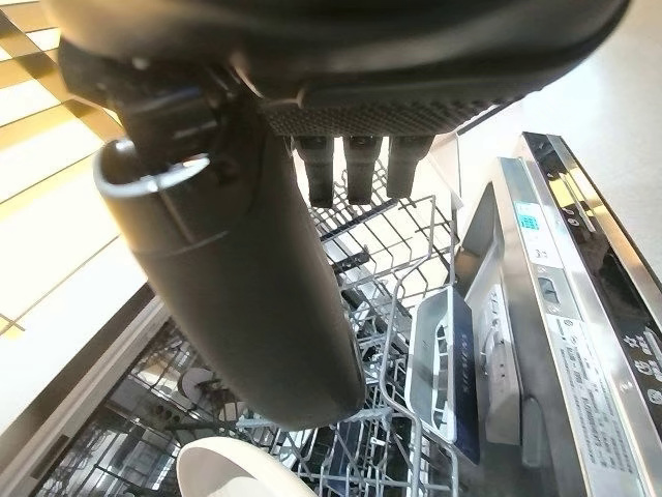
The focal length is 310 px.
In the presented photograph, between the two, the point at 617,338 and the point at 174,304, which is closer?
the point at 174,304

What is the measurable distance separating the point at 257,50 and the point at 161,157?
0.071 feet

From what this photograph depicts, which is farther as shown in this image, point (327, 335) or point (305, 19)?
point (327, 335)

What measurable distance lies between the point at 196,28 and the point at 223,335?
0.052 meters

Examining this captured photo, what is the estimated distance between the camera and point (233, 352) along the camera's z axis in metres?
0.067

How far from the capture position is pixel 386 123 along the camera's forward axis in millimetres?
69

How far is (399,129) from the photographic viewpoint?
0.071 metres

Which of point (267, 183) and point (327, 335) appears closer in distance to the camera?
point (267, 183)

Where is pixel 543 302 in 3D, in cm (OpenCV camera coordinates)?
(16.0, 3.3, 23.4)

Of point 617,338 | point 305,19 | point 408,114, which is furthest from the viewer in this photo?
point 617,338

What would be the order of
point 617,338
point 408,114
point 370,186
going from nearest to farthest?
point 408,114 → point 370,186 → point 617,338

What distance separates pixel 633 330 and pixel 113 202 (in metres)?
0.290

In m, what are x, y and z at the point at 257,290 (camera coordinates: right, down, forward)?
(-0.014, 0.006, 0.061)

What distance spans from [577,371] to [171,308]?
0.233m

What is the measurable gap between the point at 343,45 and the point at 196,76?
0.070 ft

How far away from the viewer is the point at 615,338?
204 millimetres

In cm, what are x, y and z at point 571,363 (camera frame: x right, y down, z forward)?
(15.3, 6.6, 19.7)

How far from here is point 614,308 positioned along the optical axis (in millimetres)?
221

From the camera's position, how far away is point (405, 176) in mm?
124

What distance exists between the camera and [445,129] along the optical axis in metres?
0.069

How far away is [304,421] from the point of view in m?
0.087

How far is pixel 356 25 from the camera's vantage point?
40 mm
